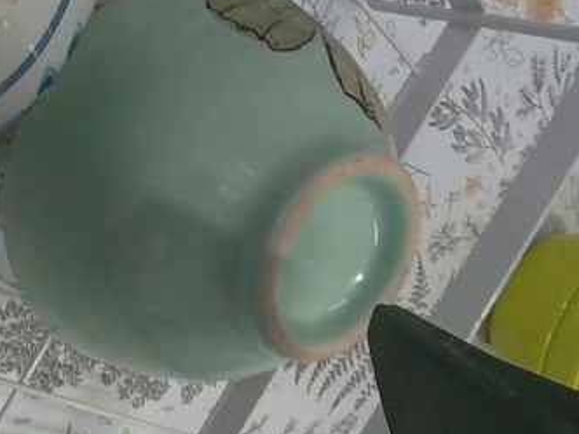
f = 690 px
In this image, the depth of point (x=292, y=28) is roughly 16.7 centimeters.
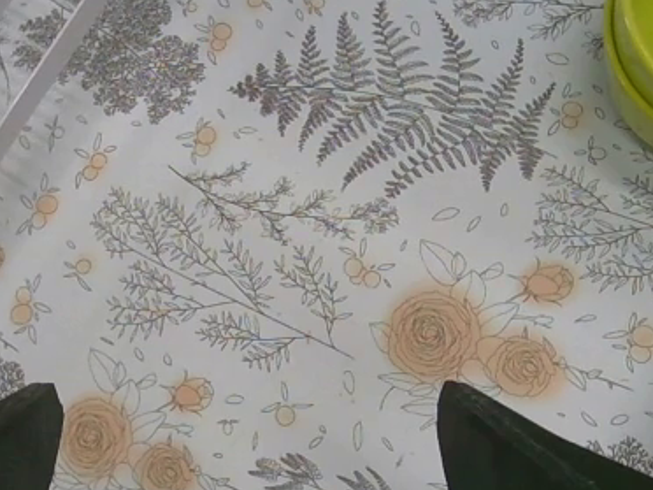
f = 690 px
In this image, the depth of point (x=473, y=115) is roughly 34.5 centimeters.
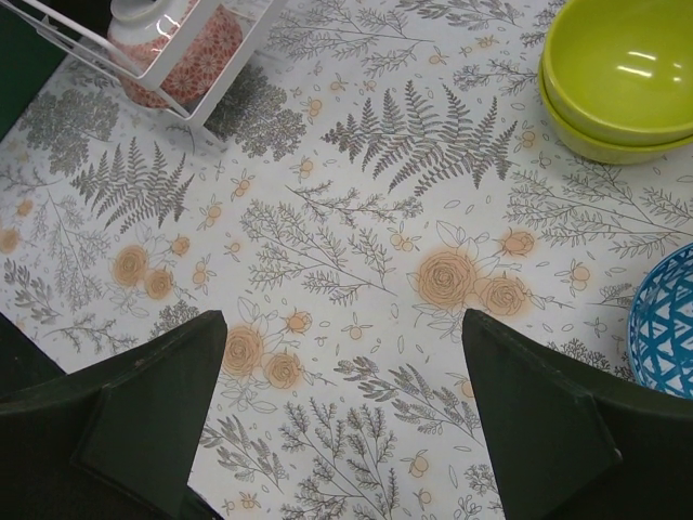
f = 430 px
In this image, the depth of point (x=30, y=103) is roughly 50.4 centimeters.
